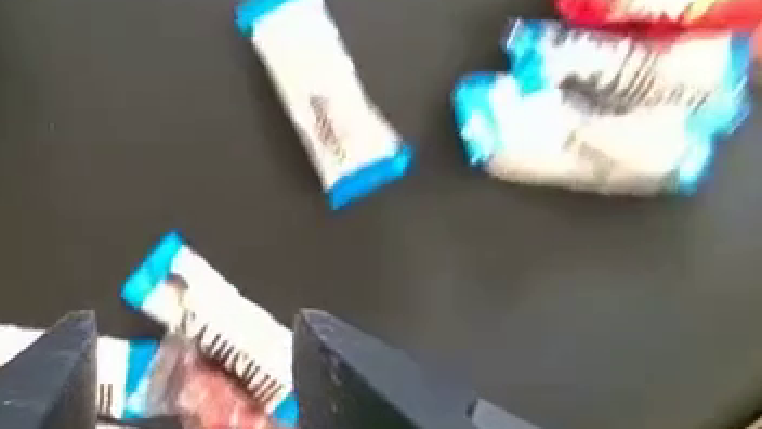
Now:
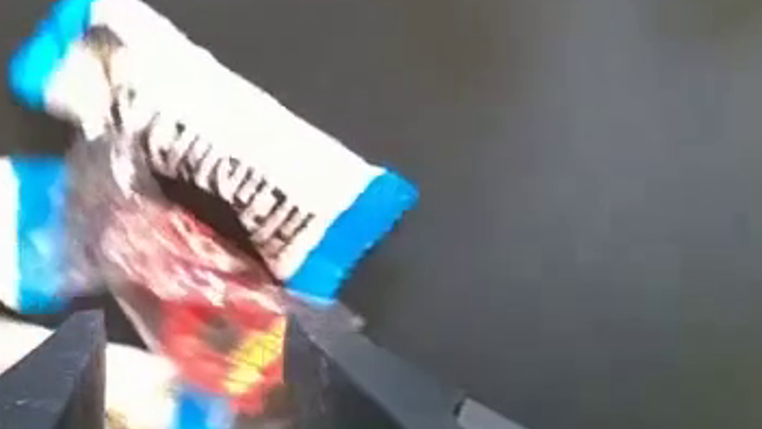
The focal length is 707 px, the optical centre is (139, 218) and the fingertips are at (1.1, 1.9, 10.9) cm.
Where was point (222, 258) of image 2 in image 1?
[239, 401]
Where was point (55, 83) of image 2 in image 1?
[149, 299]
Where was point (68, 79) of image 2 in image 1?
[157, 300]
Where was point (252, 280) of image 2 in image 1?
[254, 413]
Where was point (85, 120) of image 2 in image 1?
[169, 324]
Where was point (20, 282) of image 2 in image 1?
[125, 406]
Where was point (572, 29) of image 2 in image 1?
[428, 286]
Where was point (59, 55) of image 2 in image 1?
[151, 283]
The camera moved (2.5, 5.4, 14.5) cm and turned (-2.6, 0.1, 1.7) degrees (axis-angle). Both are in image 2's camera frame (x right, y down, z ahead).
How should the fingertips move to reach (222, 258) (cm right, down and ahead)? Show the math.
Same point in image 1: (239, 401)
Lens distortion: small
With the camera's turn undone = (239, 401) rotated by (2.6, -0.1, -1.7) degrees = (242, 364)
Parallax in y = 364 - 258 = 106 px
Pixels from centre = 364 - 218 = 146 px
Depth = (focal length × move down - pixels from centre × move ahead) / parallax = (707 × 5.4 - 146 × 14.5) / 106 = (3817.8 - 2117) / 106 = 1700.8 / 106 = 16.0 cm
Right of the camera = (x - centre x) × depth / focal length = (222 - 139) × 16.0 / 707 = 1.9 cm
Down from the camera = (y - centre y) × depth / focal length = (258 - 218) × 16.0 / 707 = 0.9 cm
From the fingertips = (right, down, depth) - fingertips = (1.9, 0.9, 16.0) - (1.1, 1.9, 10.9) = (0.8, -1.0, 5.1) cm
Between the fingers? no
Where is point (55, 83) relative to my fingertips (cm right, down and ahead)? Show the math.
Same point in image 1: (149, 299)
Lens distortion: small
With the camera's turn undone = (149, 299) rotated by (2.6, -0.1, -1.7) degrees = (150, 266)
Parallax in y = 266 - 83 = 183 px
Pixels from centre = 266 - 218 = 48 px
Depth = (focal length × move down - pixels from centre × move ahead) / parallax = (707 × 5.4 - 48 × 14.5) / 183 = (3817.8 - 696) / 183 = 3121.8 / 183 = 17.1 cm
Right of the camera = (x - centre x) × depth / focal length = (55 - 139) × 17.1 / 707 = -2.0 cm
Down from the camera = (y - centre y) × depth / focal length = (83 - 218) × 17.1 / 707 = -3.3 cm
From the fingertips = (right, down, depth) - fingertips = (-2.0, -3.3, 17.1) - (1.1, 1.9, 10.9) = (-3.1, -5.2, 6.2) cm
Between the fingers? no
